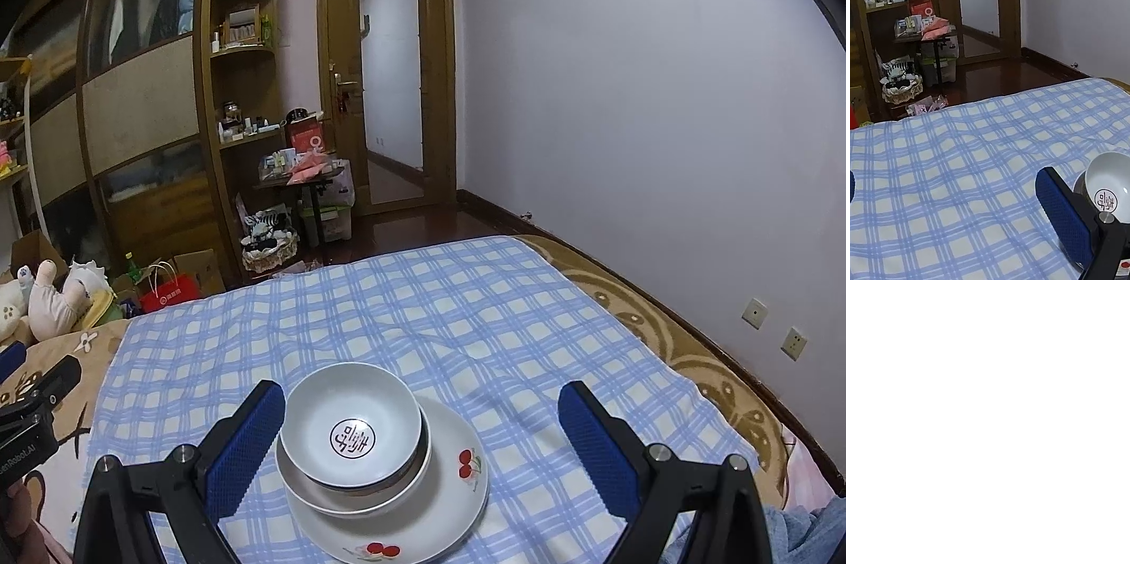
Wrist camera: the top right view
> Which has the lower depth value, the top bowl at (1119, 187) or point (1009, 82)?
The top bowl at (1119, 187)
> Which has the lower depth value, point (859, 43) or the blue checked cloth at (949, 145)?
The blue checked cloth at (949, 145)
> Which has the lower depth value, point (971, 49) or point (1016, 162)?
Point (1016, 162)
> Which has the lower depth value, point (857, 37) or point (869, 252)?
Point (869, 252)
